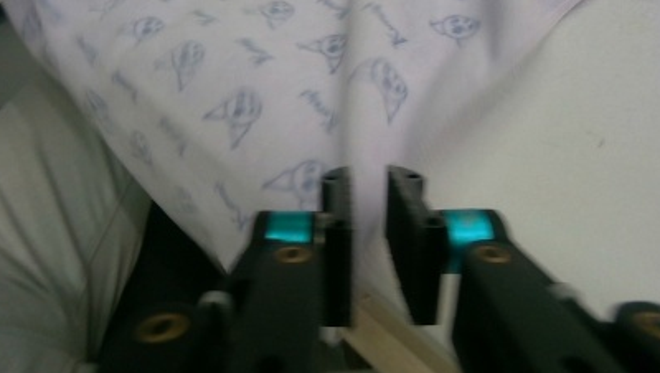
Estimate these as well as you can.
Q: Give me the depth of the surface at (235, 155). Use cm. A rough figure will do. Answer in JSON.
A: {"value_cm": 13}
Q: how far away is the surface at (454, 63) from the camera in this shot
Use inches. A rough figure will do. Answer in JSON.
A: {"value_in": 5}
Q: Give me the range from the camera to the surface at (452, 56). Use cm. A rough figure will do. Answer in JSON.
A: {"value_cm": 14}
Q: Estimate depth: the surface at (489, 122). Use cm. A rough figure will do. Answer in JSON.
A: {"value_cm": 15}
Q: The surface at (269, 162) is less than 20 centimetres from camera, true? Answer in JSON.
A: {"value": true}
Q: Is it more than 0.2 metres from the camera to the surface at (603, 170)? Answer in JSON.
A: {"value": false}
